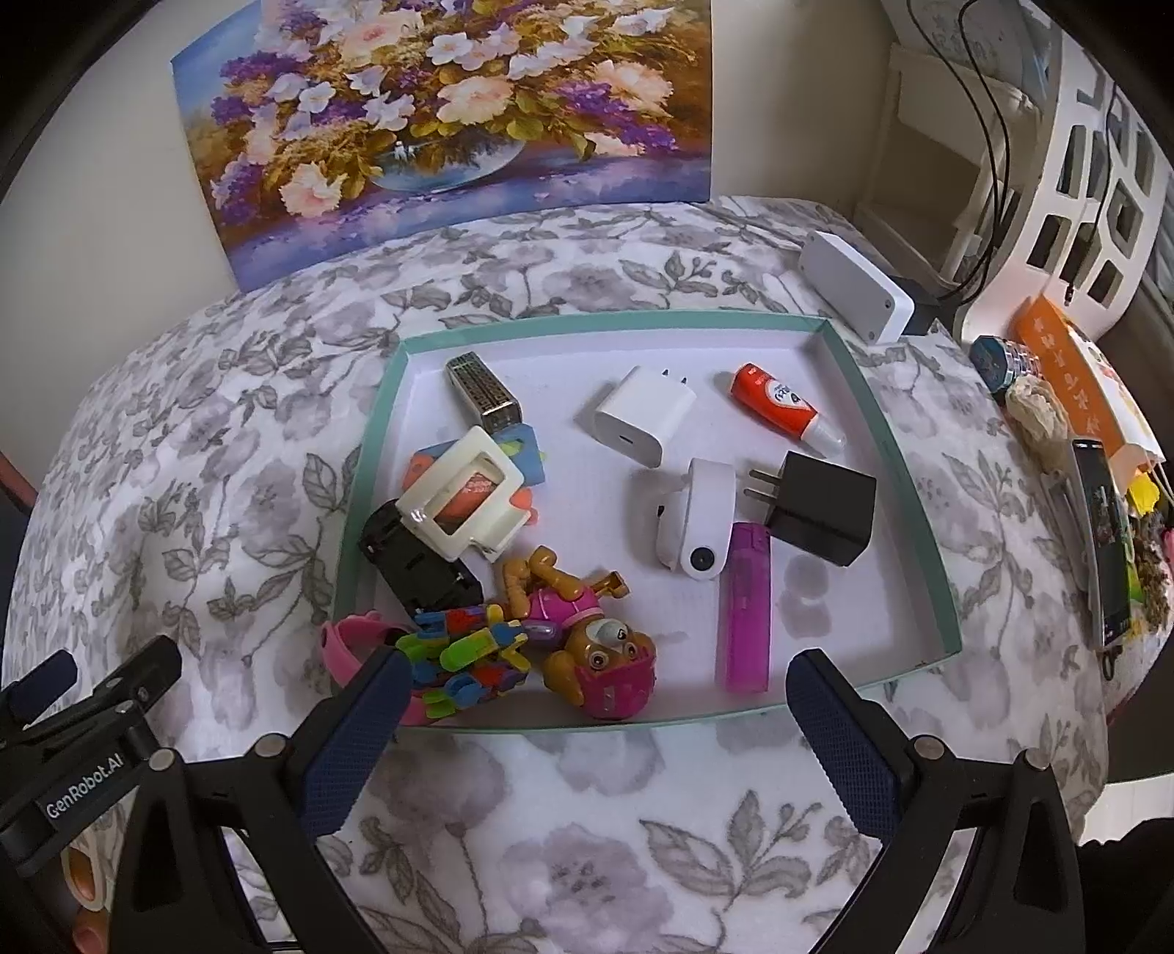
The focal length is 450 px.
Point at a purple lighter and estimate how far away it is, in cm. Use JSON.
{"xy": [748, 568], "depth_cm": 19.7}
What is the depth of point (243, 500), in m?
0.243
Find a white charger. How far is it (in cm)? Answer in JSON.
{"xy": [642, 415], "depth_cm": 21.9}
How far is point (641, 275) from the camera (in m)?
0.326
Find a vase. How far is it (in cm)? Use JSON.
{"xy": [478, 153], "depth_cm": 33.5}
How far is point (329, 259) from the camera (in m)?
0.393
